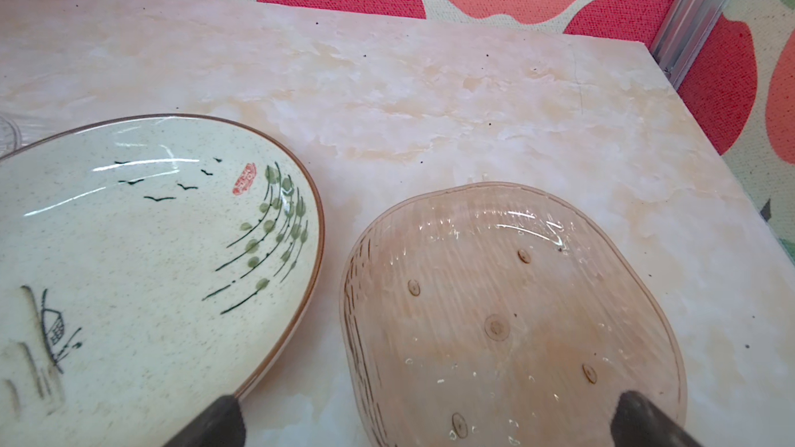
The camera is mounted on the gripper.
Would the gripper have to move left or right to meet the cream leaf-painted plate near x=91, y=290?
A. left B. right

A

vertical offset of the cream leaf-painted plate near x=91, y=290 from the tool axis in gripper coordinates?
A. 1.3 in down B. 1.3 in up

A

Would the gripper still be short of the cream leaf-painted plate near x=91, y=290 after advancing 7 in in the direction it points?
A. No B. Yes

A

